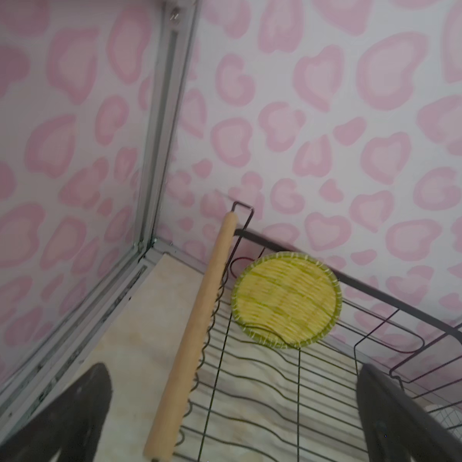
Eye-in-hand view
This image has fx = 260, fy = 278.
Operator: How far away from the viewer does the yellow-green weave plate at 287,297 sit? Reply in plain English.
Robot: Looks like 42.7 centimetres.
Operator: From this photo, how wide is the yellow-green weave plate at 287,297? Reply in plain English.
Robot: 17.6 centimetres, roughly.
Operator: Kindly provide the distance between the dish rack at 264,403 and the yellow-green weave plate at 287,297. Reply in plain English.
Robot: Best guess: 15.3 centimetres.
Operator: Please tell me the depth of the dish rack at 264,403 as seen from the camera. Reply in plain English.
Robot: It's 39.4 centimetres away.
